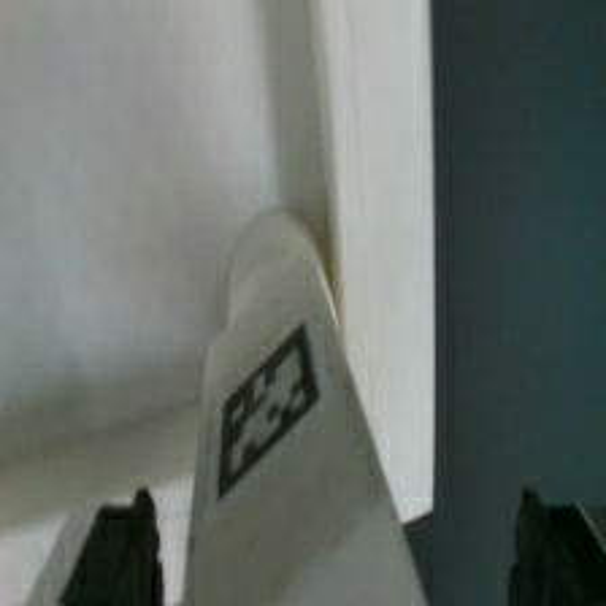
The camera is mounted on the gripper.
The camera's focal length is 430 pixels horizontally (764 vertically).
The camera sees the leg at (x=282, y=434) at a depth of 7.4 centimetres.
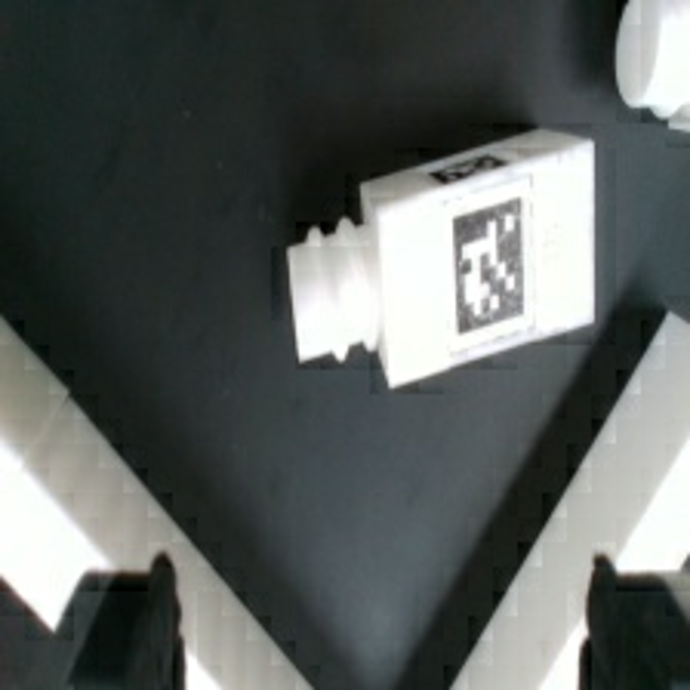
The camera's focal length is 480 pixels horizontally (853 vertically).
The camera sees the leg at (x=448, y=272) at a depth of 13.8 centimetres.
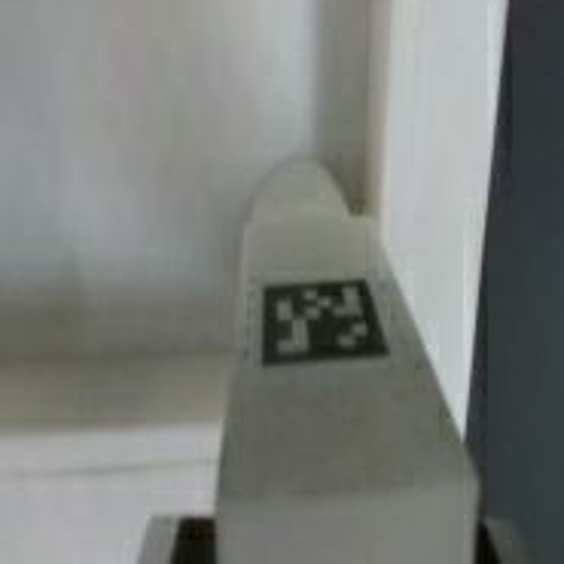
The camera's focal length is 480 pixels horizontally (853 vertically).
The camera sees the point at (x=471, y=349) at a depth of 13.1 centimetres.
